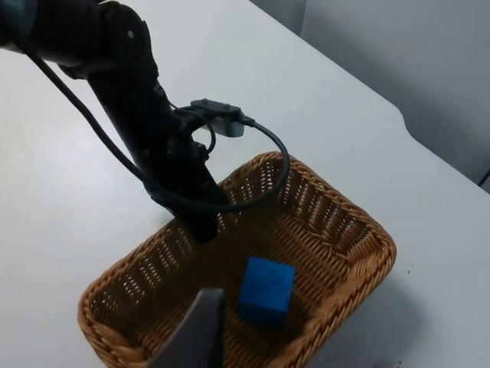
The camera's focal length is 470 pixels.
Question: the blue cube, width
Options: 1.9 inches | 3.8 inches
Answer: 1.9 inches

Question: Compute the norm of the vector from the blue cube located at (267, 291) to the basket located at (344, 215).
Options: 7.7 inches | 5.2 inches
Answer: 5.2 inches

